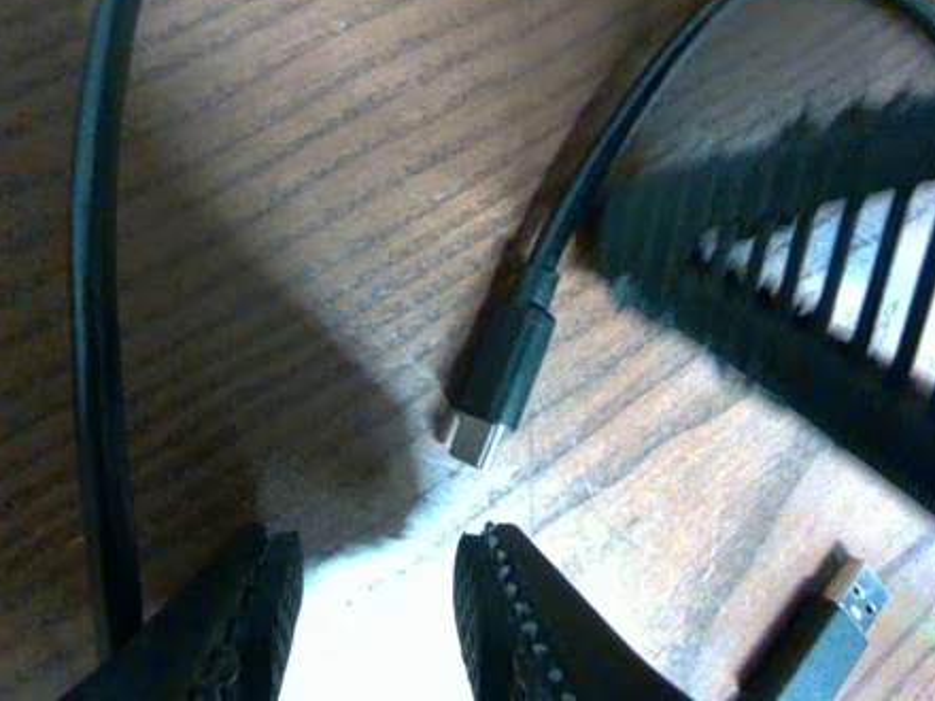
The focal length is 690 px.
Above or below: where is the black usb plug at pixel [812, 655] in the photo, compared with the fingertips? Below.
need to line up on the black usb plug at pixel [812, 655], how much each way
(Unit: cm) 9.3 cm to the right and 5.5 cm down.
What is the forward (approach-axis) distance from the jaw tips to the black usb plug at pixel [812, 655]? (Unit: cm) 2.8 cm.
